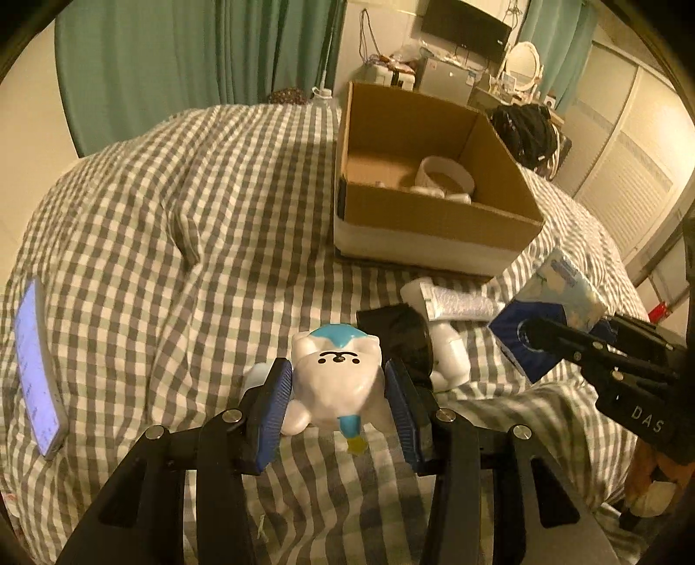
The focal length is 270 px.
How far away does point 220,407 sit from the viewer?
18.8 centimetres

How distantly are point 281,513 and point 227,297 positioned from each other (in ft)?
0.588

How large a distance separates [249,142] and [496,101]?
6.646 feet

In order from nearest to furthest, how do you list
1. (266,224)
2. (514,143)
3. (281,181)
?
(266,224) → (281,181) → (514,143)

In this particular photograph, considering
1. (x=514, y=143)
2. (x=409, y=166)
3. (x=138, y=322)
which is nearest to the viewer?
(x=138, y=322)

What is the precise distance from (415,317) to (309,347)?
98 millimetres

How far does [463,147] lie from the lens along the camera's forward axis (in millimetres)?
317

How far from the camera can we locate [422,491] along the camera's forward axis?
9.2cm

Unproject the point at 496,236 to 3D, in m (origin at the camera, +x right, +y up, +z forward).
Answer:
(0.136, 0.052, 0.195)

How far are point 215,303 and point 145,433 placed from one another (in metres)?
0.170

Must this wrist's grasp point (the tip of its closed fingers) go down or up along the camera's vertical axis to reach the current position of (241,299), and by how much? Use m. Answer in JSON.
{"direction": "up", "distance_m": 0.033}

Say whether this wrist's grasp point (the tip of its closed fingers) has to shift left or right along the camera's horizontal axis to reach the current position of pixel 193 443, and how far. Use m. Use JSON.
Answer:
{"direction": "left", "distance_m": 0.046}

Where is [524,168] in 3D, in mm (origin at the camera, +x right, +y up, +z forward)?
(432, 296, 451)

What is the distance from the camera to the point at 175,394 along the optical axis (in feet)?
0.556

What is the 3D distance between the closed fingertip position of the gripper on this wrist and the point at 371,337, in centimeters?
2.4

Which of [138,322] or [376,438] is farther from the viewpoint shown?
[138,322]

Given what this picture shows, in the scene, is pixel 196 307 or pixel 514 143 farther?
pixel 514 143

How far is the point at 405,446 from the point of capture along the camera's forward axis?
7.9 cm

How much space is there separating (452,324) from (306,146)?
299 millimetres

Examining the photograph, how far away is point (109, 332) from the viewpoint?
155mm

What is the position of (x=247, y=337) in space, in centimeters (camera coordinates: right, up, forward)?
(-7.4, -3.3, 21.1)

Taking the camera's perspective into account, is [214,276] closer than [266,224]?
Yes

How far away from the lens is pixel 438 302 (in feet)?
0.687

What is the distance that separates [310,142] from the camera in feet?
1.109

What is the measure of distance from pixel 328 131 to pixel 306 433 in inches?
15.68

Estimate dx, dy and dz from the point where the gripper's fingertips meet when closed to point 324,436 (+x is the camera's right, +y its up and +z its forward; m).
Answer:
(-0.007, -0.050, 0.017)

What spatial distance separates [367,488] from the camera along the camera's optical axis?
10.4 cm
